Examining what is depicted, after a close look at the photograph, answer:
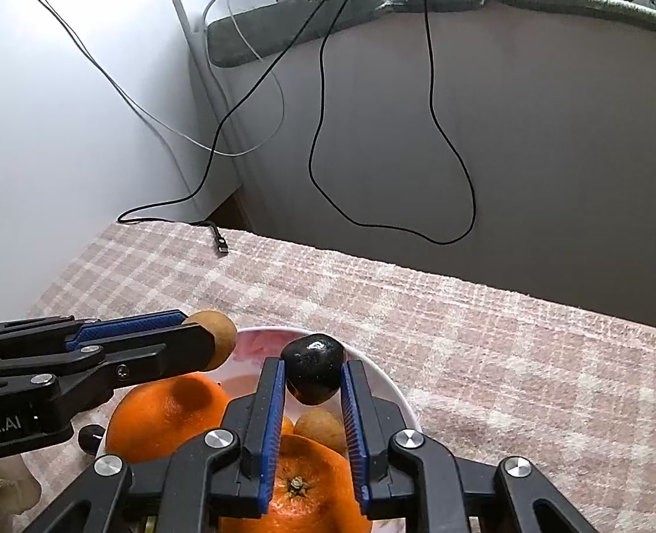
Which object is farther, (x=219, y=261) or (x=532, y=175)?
(x=532, y=175)

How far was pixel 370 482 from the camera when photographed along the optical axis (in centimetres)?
6.9

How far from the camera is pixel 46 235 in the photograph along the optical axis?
1.219 ft

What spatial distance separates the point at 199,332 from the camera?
12.9 centimetres

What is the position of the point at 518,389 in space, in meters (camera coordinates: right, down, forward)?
(0.109, 0.068, 0.176)

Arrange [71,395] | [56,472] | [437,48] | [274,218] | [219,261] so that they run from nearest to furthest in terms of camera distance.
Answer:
[71,395] → [56,472] → [219,261] → [437,48] → [274,218]

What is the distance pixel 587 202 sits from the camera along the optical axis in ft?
1.267

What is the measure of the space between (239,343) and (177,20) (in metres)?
0.560

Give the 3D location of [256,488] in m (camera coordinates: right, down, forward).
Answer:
(-0.015, 0.047, 0.065)

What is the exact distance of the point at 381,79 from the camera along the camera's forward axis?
41.7 centimetres

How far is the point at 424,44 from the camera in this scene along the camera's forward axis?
1.177 ft

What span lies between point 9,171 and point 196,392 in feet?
1.339

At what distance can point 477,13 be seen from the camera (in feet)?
0.990

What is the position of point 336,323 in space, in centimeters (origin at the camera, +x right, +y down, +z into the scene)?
(0.6, 3.8, 24.1)

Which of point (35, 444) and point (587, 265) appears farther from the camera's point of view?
point (587, 265)

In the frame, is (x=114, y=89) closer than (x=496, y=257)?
Yes

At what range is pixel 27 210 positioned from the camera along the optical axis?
1.113ft

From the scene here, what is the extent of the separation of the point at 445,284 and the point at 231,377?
156 millimetres

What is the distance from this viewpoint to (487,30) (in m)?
0.311

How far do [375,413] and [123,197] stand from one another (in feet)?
1.690

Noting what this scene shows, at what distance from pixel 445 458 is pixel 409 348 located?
145mm

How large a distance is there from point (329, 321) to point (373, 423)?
0.157 metres

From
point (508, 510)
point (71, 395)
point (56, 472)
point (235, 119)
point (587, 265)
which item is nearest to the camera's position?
point (508, 510)
